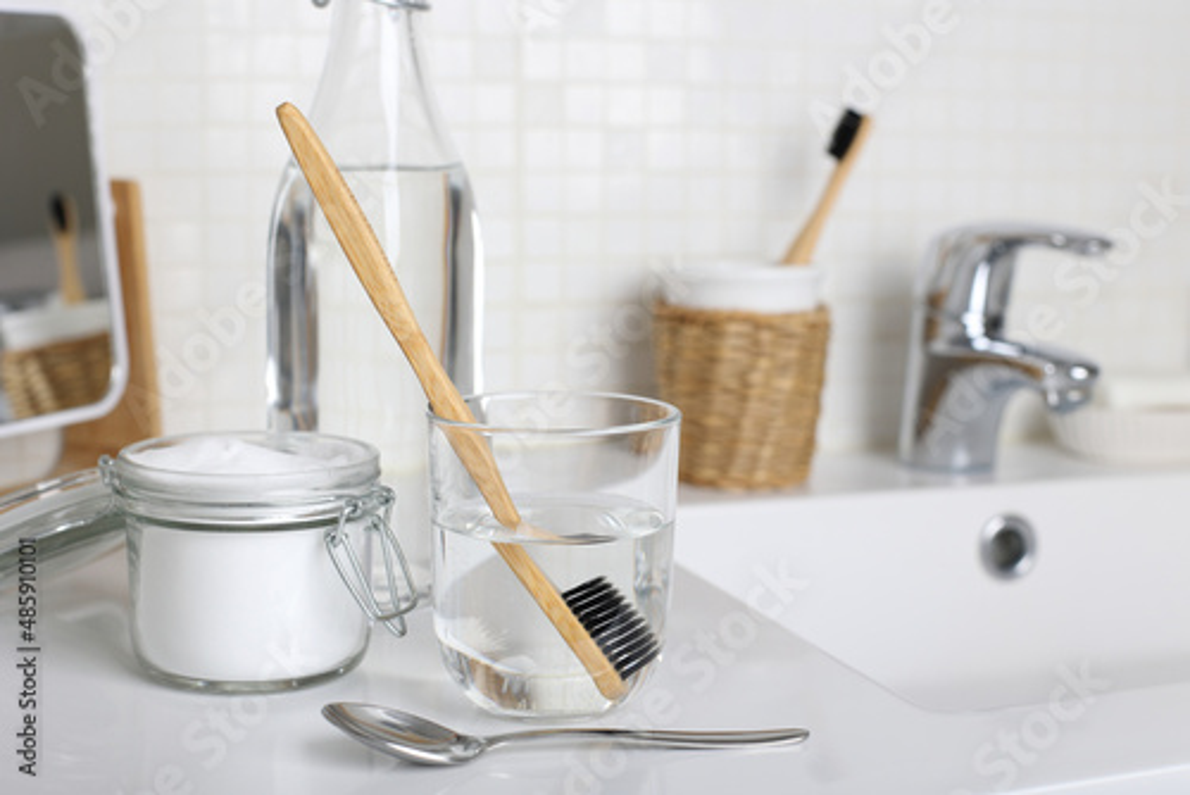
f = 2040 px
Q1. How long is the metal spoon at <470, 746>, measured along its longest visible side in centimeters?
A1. 12.8

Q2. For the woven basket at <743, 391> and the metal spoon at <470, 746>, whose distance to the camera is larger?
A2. woven basket

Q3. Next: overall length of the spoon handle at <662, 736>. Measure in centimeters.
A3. 8.6

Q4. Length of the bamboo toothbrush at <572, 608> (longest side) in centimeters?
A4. 18.4

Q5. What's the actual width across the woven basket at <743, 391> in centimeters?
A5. 8.0

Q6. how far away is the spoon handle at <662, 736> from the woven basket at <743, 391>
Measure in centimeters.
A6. 35.7

